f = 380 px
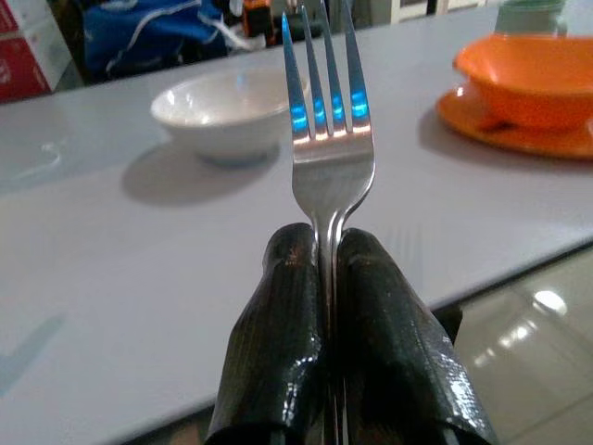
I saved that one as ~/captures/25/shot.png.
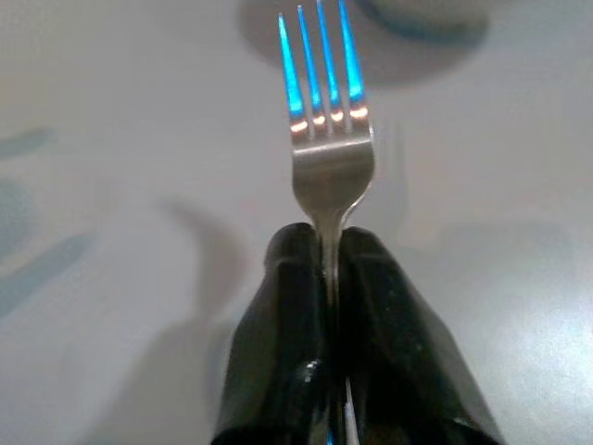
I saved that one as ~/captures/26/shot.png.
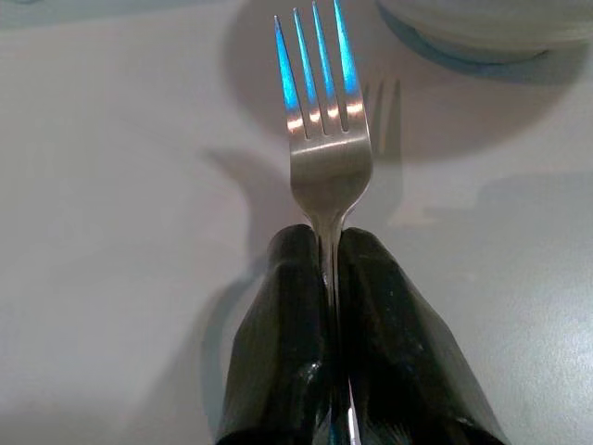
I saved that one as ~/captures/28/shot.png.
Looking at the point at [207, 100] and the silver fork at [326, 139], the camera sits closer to the silver fork at [326, 139].
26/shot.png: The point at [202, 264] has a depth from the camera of 16.4 cm.
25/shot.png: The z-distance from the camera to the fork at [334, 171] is 11.2 cm.
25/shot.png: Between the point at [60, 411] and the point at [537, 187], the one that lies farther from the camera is the point at [537, 187].
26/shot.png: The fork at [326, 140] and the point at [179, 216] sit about 9.4 cm from each other.
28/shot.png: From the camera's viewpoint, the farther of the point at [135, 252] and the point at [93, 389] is the point at [135, 252].
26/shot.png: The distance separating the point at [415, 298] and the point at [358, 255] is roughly 1.6 cm.
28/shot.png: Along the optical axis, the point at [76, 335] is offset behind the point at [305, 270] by 4.4 cm.
